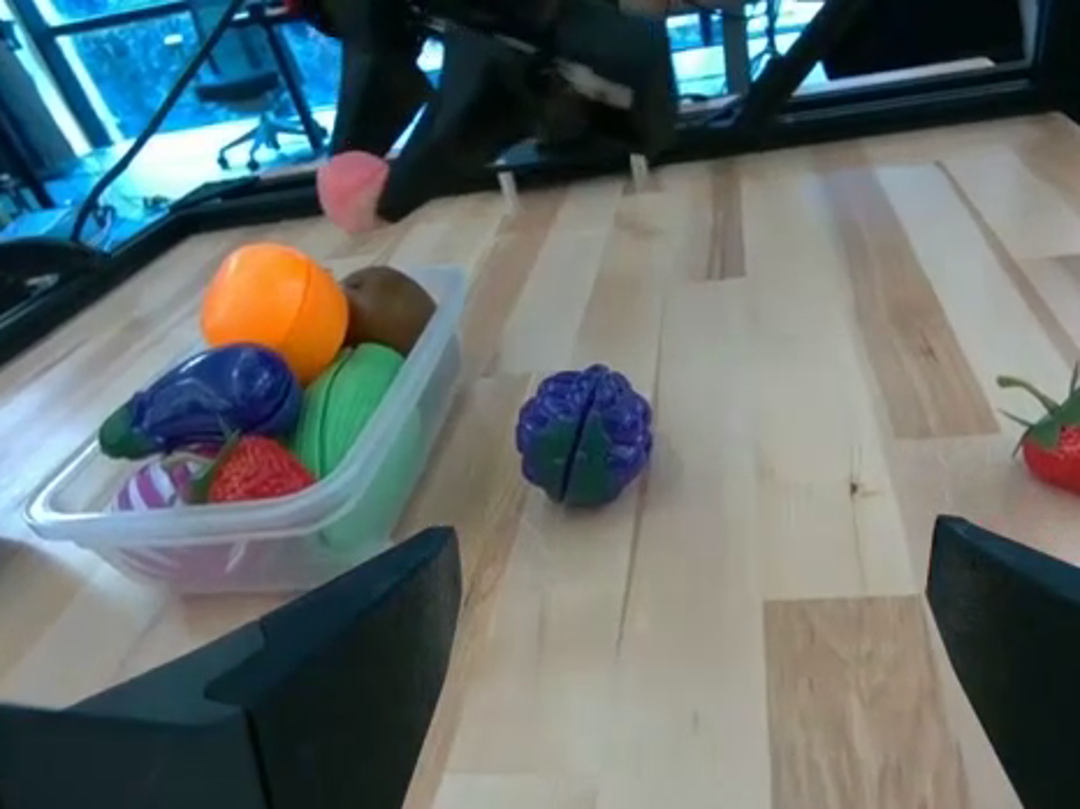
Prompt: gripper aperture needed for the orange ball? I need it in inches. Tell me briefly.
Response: Somewhere near 2.0in.

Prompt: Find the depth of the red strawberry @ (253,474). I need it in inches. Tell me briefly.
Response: 9.3in from the camera.

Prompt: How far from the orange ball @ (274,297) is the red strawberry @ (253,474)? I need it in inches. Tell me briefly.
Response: About 3.0in, straight-line.

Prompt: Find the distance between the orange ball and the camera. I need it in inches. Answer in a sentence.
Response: The orange ball sits about 10.9in away.

